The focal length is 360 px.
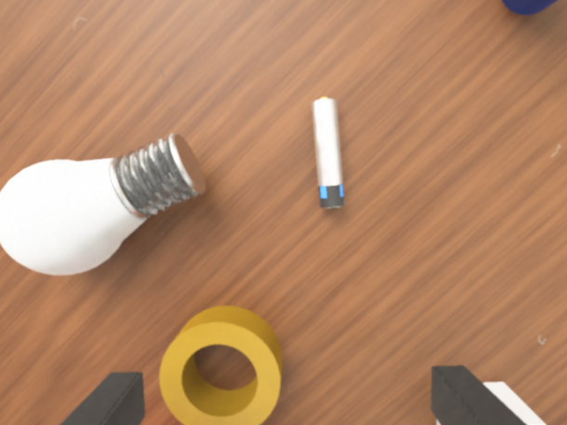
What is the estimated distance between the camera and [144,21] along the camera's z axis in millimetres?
156

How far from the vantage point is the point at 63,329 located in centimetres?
17.2

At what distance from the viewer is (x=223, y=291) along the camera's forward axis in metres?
0.167

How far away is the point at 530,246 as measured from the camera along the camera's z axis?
15.9 centimetres

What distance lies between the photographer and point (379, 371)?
0.168m

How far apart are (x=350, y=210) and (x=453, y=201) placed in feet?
0.146

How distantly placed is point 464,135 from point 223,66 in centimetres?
10.7

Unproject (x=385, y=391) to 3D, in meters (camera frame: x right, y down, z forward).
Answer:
(0.047, 0.083, 0.168)

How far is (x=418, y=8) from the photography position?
151 millimetres

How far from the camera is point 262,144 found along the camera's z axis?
0.523 ft

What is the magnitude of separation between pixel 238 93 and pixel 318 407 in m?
0.148

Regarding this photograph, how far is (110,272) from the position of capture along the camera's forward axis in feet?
0.551

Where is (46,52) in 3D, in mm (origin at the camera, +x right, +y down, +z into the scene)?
(-104, -70, 159)

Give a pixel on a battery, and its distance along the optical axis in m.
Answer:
(328, 152), 0.148 m

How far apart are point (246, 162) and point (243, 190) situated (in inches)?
0.49

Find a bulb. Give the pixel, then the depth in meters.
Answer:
(92,205), 0.126 meters

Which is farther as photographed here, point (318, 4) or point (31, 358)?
point (31, 358)
